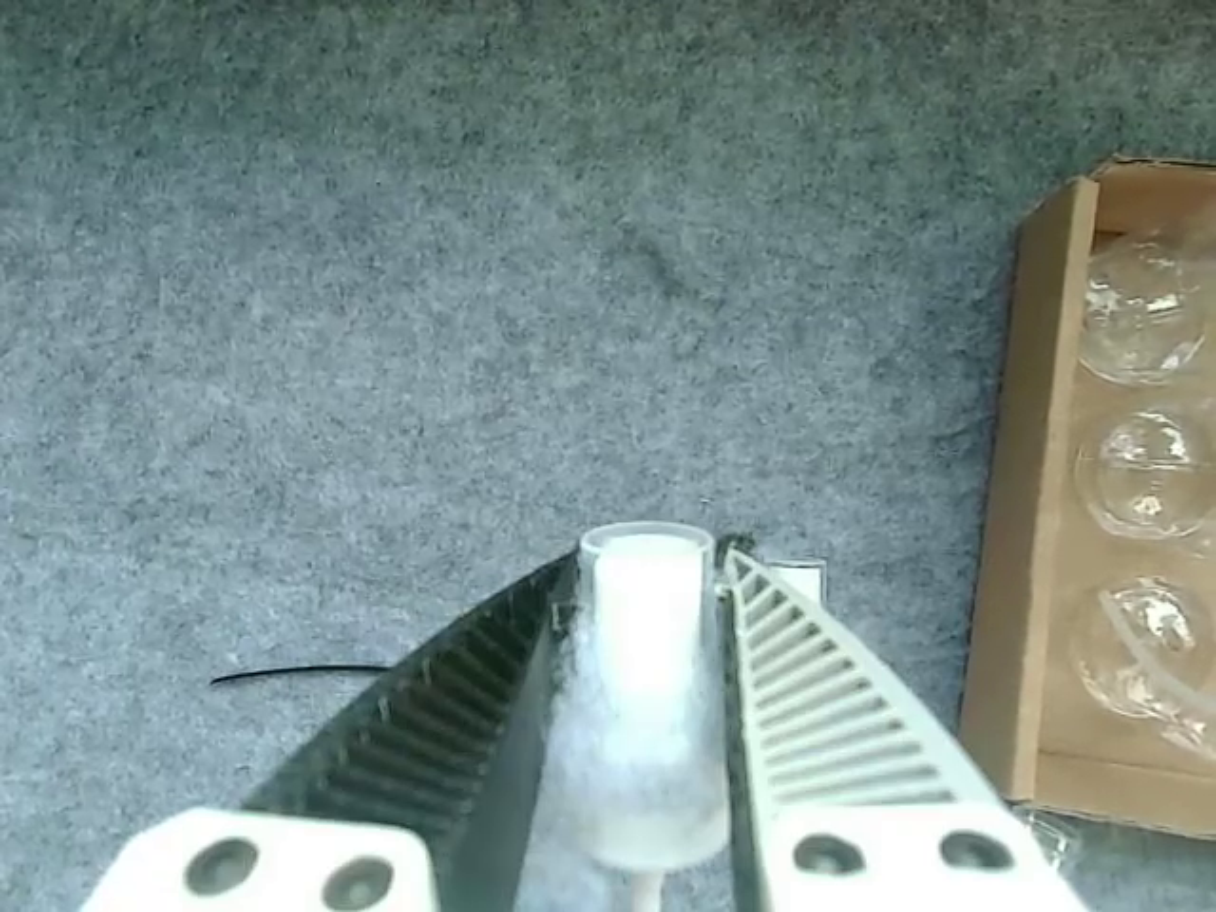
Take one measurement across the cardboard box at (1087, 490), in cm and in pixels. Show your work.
Actual size ≈ 15.3 cm
Endpoints: (1087, 175), (1087, 817)
Apparent size = 817 − 175 = 642 px
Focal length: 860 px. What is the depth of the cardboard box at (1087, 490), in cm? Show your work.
Depth = focal length × actual size ÷ apparent size = 860 × 15.3 ÷ 642 = 20.5 cm
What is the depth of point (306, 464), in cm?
26.3
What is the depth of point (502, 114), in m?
0.255
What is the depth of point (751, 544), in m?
0.249
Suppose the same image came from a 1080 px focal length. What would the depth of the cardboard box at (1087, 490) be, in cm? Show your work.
Depth = focal length × actual size ÷ apparent size = 1080 × 15.3 ÷ 642 = 25.7 cm
